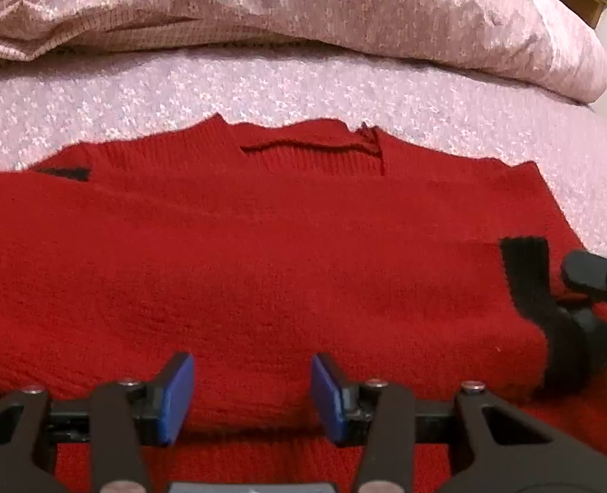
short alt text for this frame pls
Red sweater laid on a bed
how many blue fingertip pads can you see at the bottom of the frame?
There are two blue fingertip pads.
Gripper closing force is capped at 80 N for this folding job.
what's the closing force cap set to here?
The closing force is capped at 80 N.
How distant is the red sweater at pixel [230, 267] from the point at [445, 91] in millimetres?
443 mm
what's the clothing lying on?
It's lying on a pink floral sheet.
